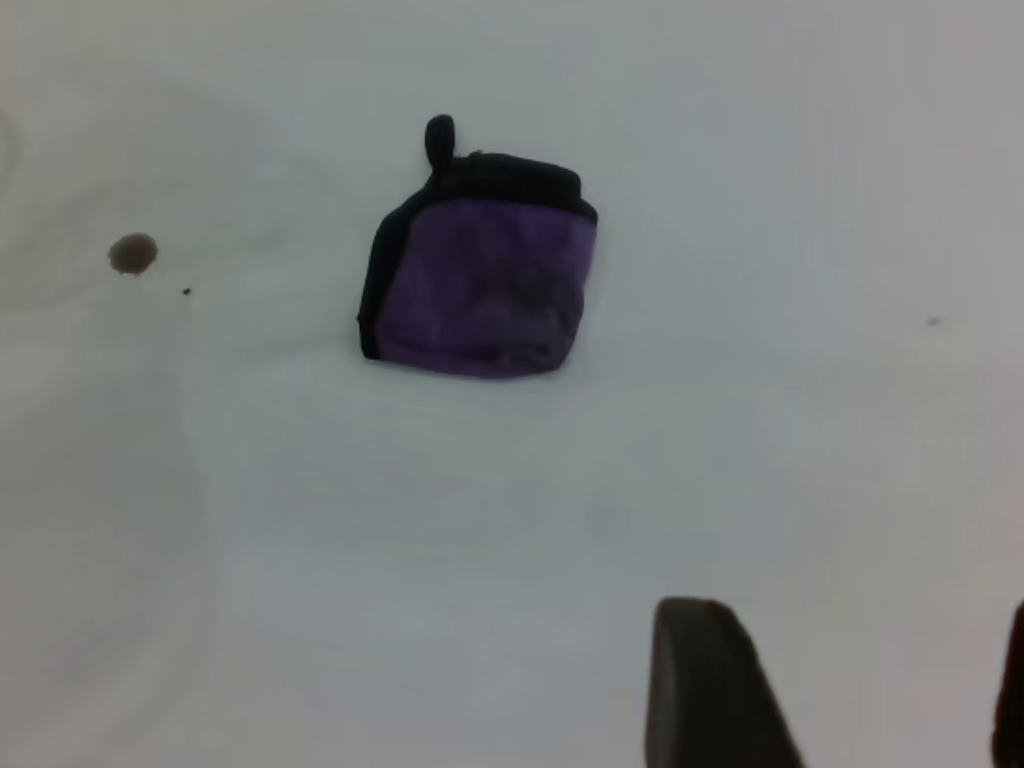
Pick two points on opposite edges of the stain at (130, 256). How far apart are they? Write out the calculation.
Actual size ≈ 2.5 cm
Endpoints: (117, 270), (150, 237)
Size in pixels = √((150 − 117)² + (270 − 237)²) = 47 px
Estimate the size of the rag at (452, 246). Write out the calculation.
Actual size ≈ 10.8 cm
Endpoints: (376, 230), (587, 275)
Size in pixels = √((587 − 376)² + (275 − 230)²) = 216 px
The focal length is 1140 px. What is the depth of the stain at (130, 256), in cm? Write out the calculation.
Distance from the camera = focal length × actual size / size in pixels = 1140 × 2.5 / 47 = 60.6 cm
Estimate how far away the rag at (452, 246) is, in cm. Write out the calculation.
Distance from the camera = focal length × actual size / size in pixels = 1140 × 10.8 / 216 = 57.0 cm
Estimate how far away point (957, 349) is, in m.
0.531
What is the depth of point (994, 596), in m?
0.470
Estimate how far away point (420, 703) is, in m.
0.462
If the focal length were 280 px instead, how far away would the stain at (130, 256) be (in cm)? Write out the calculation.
Distance from the camera = focal length × actual size / size in pixels = 280 × 2.5 / 47 = 14.9 cm
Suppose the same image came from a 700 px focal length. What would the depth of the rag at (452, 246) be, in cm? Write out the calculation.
Distance from the camera = focal length × actual size / size in pixels = 700 × 10.8 / 216 = 35.0 cm
